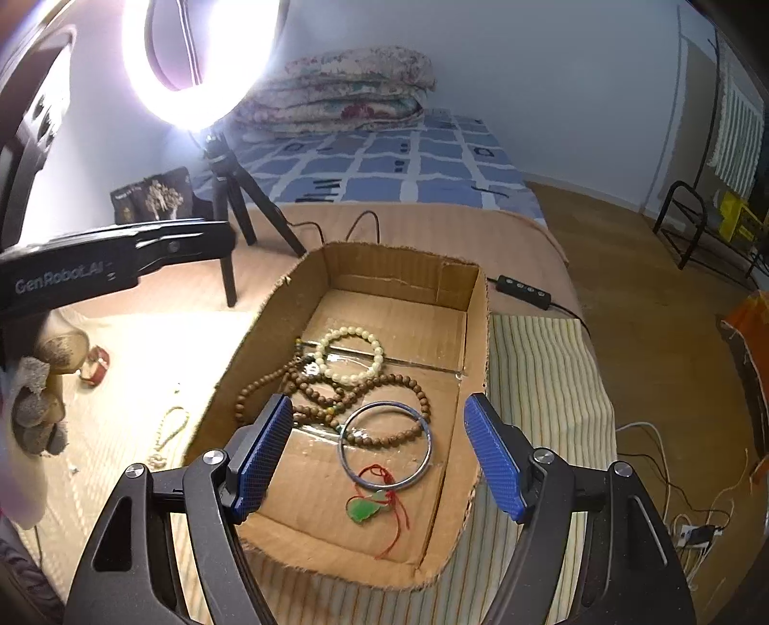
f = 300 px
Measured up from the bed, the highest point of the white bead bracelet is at 0.015 m.
